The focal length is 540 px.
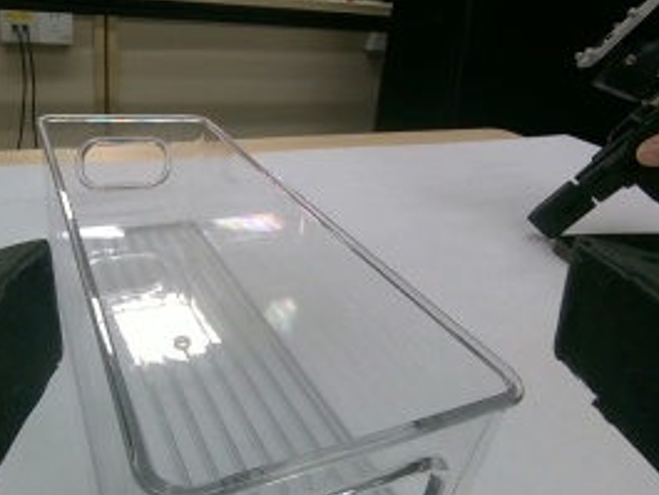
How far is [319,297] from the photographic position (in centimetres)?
22.7

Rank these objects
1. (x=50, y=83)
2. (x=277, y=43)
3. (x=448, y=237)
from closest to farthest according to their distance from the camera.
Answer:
1. (x=448, y=237)
2. (x=50, y=83)
3. (x=277, y=43)

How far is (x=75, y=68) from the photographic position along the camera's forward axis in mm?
1360

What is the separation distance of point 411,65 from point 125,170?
1345 millimetres

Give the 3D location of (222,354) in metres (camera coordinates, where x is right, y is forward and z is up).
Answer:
(-0.051, 0.252, -0.050)

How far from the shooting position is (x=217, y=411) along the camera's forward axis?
0.727 ft

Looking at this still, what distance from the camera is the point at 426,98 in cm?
161.1

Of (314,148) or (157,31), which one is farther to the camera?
(157,31)

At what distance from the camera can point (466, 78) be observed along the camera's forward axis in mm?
1612

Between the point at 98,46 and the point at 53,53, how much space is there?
0.121m

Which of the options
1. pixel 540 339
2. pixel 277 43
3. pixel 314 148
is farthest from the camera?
pixel 277 43

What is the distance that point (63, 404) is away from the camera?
0.692ft

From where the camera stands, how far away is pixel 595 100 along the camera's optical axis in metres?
1.473

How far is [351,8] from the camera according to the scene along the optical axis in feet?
4.752

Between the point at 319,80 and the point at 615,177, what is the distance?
1635 mm

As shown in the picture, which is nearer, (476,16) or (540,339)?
(540,339)

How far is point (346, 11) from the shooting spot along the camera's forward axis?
138.2 cm

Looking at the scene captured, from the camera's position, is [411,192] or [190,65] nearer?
[411,192]

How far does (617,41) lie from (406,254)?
0.191 meters

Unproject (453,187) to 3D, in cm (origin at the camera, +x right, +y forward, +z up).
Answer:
(11.0, 50.5, 5.4)

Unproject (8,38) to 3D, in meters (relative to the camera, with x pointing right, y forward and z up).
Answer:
(-0.790, 1.214, 0.517)

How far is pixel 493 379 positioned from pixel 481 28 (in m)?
1.592

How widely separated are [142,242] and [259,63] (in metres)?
1.538
